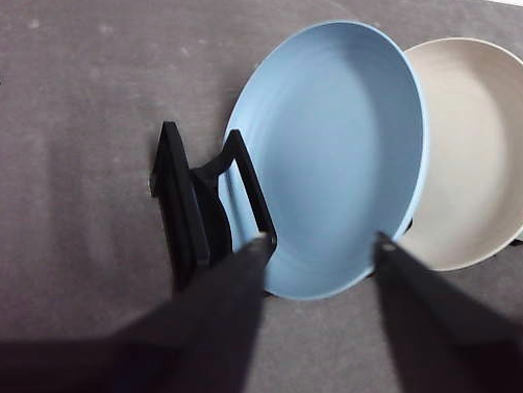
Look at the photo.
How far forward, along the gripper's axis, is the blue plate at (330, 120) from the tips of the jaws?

24 cm.

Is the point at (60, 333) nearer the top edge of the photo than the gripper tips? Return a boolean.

False.

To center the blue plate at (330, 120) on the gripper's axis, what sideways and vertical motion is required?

Right by 1 cm, then down by 3 cm.

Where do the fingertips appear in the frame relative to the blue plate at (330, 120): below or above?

Below.

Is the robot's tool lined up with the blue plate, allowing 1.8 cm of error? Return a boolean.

False

